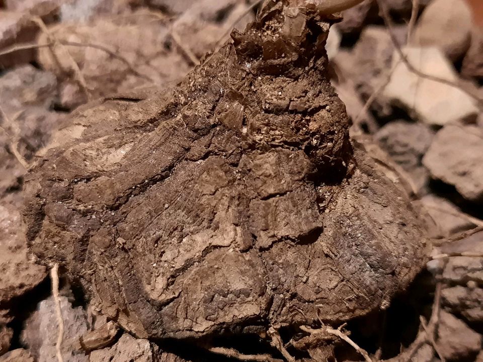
The depth of the rock at (428, 90) is 88 mm.
Tip to tip, the rock at (428, 90) measures about 15 mm.
